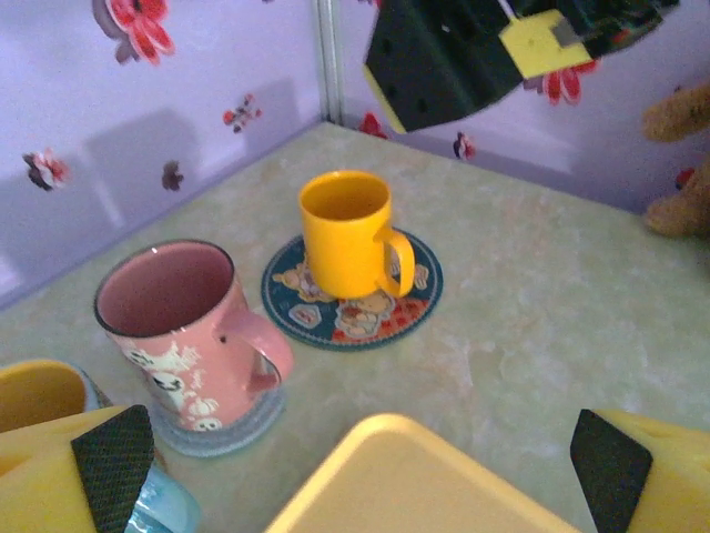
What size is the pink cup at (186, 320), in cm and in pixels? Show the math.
Physical size ≈ 13.7 cm
Opposite edges: (137, 253), (251, 407)
Apparent size = sqrt((251 - 137)^2 + (407 - 253)^2) = 192 px
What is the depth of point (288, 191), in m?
0.57
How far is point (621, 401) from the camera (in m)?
0.33
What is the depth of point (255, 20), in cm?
58.9
